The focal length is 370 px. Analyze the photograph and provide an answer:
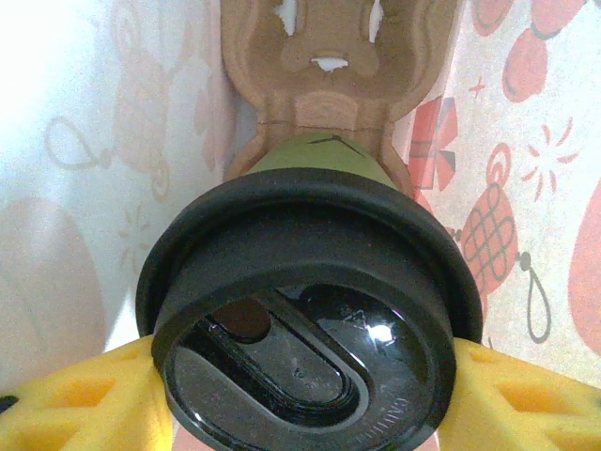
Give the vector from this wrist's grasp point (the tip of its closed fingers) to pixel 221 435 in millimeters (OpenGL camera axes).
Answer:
(-22, -20, 0)

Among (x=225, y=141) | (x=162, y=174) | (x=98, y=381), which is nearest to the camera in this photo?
(x=98, y=381)

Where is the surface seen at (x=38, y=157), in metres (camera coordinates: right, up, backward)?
(-0.051, 0.013, -0.071)

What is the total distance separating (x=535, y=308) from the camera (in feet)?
0.322

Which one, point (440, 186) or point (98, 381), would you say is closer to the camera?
point (98, 381)

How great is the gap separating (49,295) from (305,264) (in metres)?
0.056

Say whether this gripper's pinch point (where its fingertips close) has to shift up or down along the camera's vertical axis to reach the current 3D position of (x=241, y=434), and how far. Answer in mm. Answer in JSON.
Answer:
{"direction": "down", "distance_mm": 19}

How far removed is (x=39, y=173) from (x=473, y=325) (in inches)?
4.03

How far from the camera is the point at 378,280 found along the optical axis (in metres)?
0.066

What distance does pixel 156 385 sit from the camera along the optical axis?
0.259 ft

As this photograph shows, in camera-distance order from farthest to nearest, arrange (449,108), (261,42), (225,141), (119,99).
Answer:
(225,141), (261,42), (449,108), (119,99)

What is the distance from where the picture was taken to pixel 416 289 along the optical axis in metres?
0.072

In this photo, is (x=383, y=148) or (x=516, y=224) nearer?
(x=516, y=224)

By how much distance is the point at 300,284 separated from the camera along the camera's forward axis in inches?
2.62

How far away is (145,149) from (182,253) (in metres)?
0.046

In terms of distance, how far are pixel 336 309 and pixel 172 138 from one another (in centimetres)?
9.4

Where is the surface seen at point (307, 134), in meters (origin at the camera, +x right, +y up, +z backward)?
(0.003, 0.043, -0.174)

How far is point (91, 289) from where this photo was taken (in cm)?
9.2

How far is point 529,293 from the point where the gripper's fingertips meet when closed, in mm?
65

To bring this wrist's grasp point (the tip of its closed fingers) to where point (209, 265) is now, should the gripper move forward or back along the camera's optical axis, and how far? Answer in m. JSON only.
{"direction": "back", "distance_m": 0.019}

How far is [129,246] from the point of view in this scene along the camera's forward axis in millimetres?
110

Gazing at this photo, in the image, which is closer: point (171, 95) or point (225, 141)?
point (171, 95)

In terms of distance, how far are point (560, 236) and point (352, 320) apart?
0.195 feet

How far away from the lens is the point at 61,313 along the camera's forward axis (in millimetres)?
81

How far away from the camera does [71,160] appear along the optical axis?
0.080m

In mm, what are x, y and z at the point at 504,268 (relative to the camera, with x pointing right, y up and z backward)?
(65, -14, -115)

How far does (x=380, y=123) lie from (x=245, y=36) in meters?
0.080
